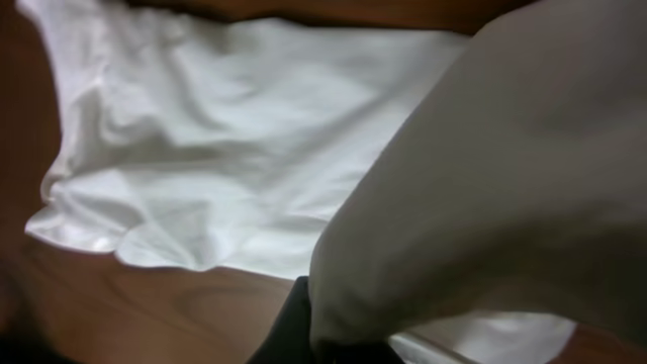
Checking the surface at [17, 256] against the surface at [592, 310], the farther from the camera turns out to be the surface at [17, 256].
The surface at [246, 224] lies at a distance from the surface at [17, 256] of about 317 mm.
In the comparison between the surface at [580, 49] and the surface at [251, 290], the closer to the camera is the surface at [580, 49].
Measured in 3D, the distance from the surface at [592, 310] to the surface at [251, 290] is 255 mm.
In camera coordinates, the surface at [113, 152] has a depth of 282 mm.
The straight-line distance between the surface at [580, 49] and the surface at [565, 219] is 98 mm.
Between the surface at [565, 219] and the surface at [246, 224], the one more in the foreground is the surface at [565, 219].
